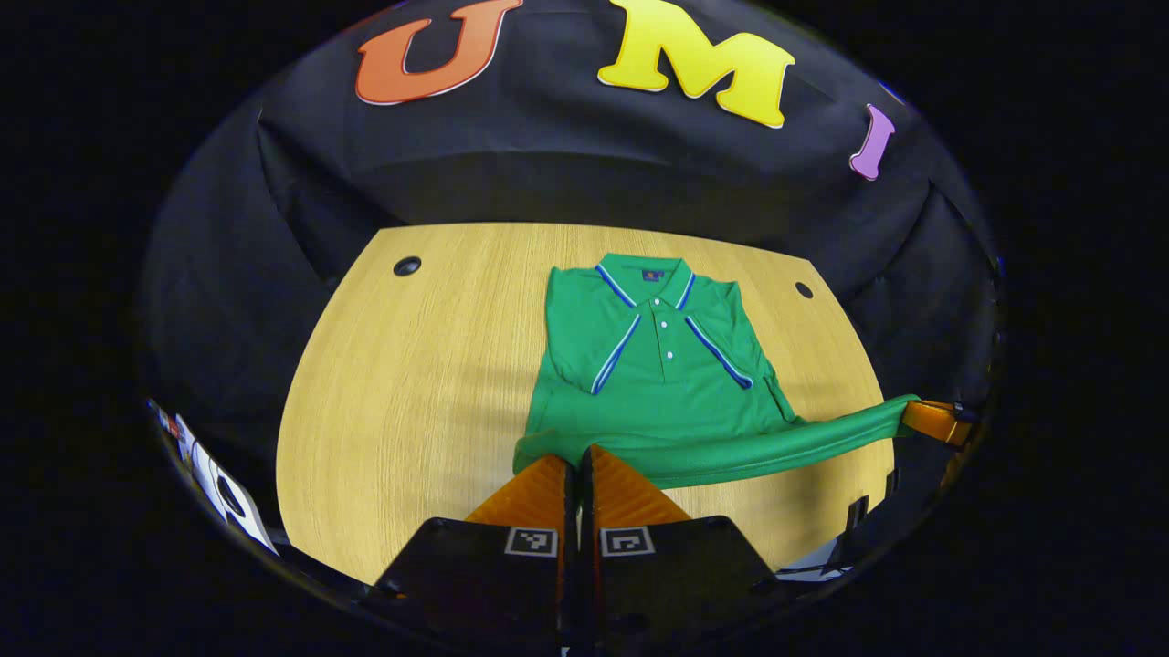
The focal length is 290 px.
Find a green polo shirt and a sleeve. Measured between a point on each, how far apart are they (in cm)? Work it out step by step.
Green polo shirt: at (655, 381), depth: about 35.2 cm
Sleeve: at (595, 322), depth: about 40.6 cm
Gap in the image plane: about 11.3 cm
Depth gap = 40.6 - 35.2 = 5.4 cm
Distance = sqrt(gap in the image plane^2 + depth gap^2) = sqrt(11.3^2 + 5.4^2) = 12.5 cm
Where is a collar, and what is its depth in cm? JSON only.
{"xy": [626, 281], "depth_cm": 45.8}
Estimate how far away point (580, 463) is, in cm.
13.7
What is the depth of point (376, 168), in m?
0.353
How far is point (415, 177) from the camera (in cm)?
39.7
